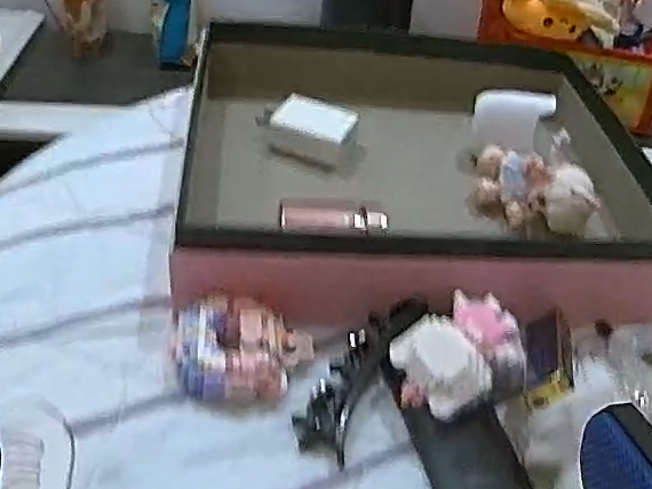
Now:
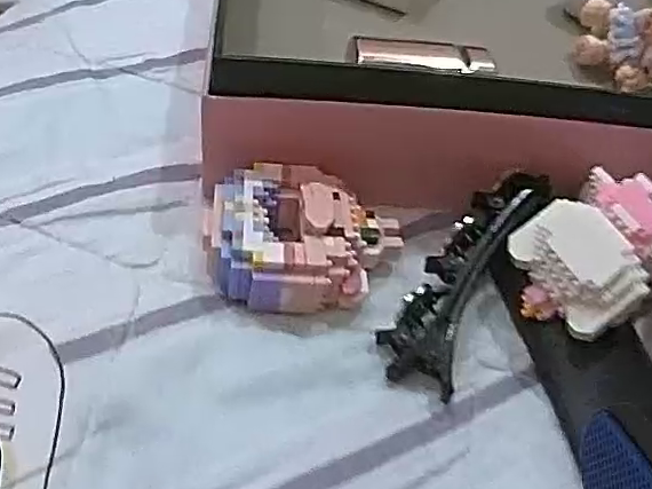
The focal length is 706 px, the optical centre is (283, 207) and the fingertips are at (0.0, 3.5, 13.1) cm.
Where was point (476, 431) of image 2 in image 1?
[362, 484]
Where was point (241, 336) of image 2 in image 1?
[198, 419]
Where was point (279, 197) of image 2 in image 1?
[225, 321]
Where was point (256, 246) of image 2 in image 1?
[206, 356]
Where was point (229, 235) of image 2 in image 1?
[188, 348]
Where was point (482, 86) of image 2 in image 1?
[373, 240]
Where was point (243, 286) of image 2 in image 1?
[197, 385]
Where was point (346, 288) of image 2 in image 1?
[270, 386]
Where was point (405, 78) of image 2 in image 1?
[316, 237]
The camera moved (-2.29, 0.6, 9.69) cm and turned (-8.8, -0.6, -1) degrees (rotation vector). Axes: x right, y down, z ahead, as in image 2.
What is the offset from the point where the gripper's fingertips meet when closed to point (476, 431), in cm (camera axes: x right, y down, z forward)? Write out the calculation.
Same point in image 1: (362, 484)
Lens distortion: large, but it has little effect on this depth
Without the rotation = (362, 484) rotated by (8.8, 0.6, 1) degrees = (362, 367)
Shift in x = 362 - 476 = -114 px
Pixels from centre = 362 - 283 = 79 px
Depth = (focal length · move right - pixels from centre · move ahead) / shift = (706 · (-2.29) - 79 · 9.69) / (-114) = (-1616.74 - 765.51) / (-114) = -2382.25 / (-114) = 20.9 cm
Right of the camera ≈ 6.1 cm
Down from the camera ≈ 7.1 cm
Offset = (right, down, depth) - fingertips = (6.1, 7.1, 20.9) - (0.0, 3.5, 13.1) = (6.1, 3.6, 7.8) cm
Is that point where the fingertips would close? no
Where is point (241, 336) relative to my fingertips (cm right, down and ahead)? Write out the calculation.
Same point in image 1: (198, 419)
Lens distortion: too large to triangulate
Depth ≈ 21.7 cm
Right of the camera = (x - centre x) · depth / focal length = (241 - 283) · 21.7 / 706 = -1.3 cm
Down from the camera = (y - centre y) · depth / focal length = (336 - 207) · 21.7 / 706 = 4.0 cm
Offset = (right, down, depth) - fingertips = (-1.3, 4.0, 21.7) - (0.0, 3.5, 13.1) = (-1.3, 0.5, 8.6) cm
Is that point where the fingertips would close? no
